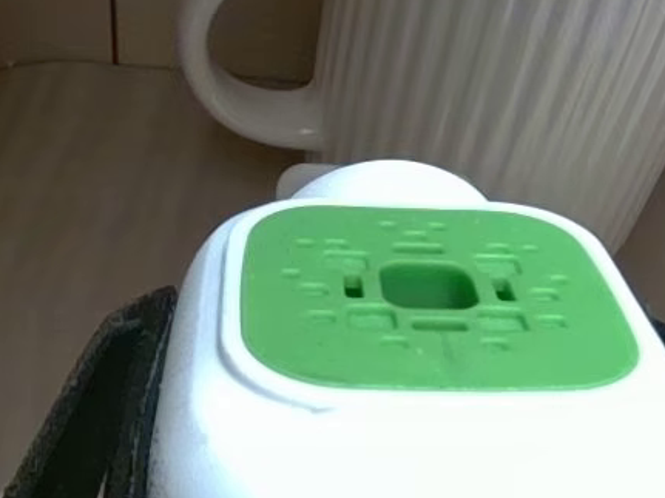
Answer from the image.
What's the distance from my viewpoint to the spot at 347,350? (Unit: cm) 8.8
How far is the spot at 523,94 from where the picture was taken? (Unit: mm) 221
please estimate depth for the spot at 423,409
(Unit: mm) 82
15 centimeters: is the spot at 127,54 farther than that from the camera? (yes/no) Yes
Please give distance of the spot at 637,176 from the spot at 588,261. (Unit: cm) 15.6
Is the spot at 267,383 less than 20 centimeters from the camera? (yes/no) Yes
